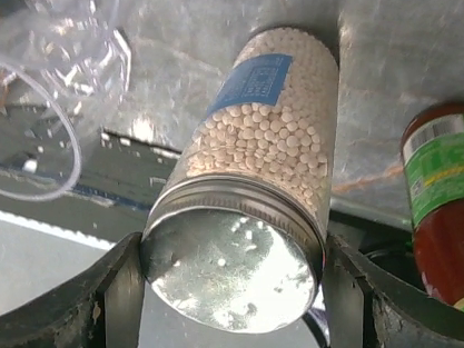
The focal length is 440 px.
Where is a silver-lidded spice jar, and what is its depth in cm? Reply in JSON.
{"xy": [236, 229], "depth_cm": 12.4}
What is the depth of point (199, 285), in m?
0.139
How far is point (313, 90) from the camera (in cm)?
18.1
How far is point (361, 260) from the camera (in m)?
0.116
